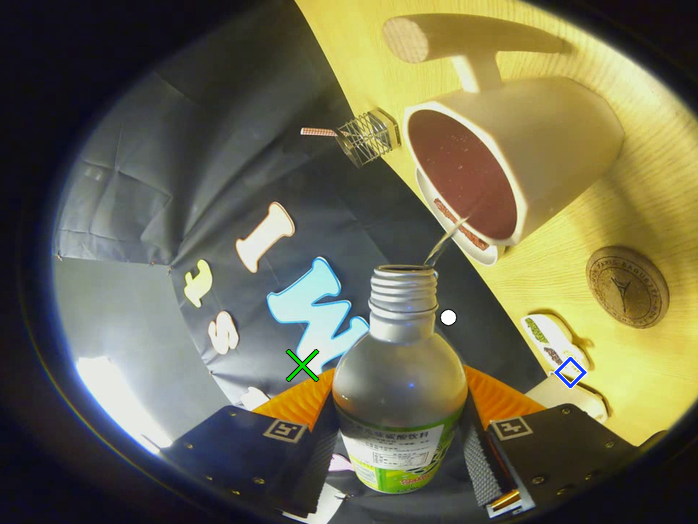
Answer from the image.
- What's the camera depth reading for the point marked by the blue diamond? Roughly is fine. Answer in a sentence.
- It's about 23 cm away.
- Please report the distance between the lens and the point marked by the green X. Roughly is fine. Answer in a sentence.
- It's 72 cm away.
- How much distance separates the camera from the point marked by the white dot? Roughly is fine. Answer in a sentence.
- It's about 57 cm away.
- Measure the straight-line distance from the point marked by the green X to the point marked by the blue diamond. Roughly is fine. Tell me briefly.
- ~75 cm
